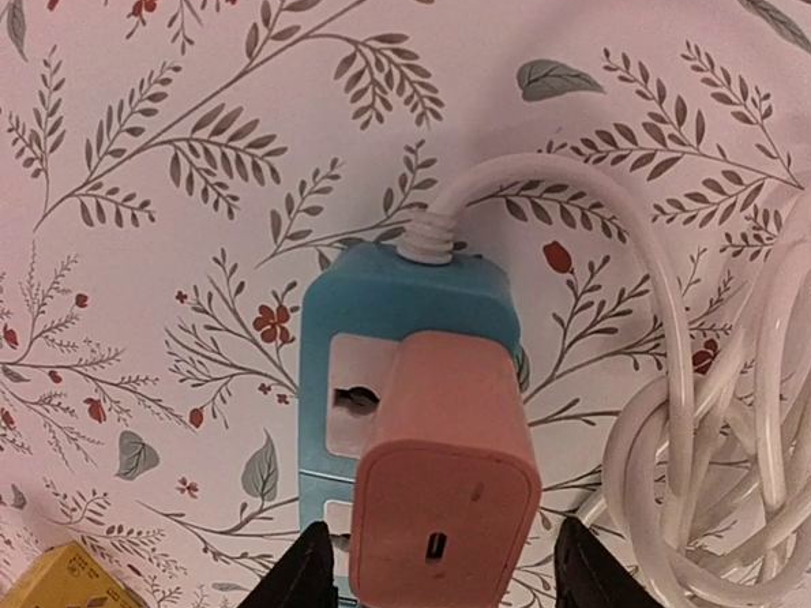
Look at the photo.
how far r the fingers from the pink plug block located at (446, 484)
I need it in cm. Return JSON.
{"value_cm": 4.1}

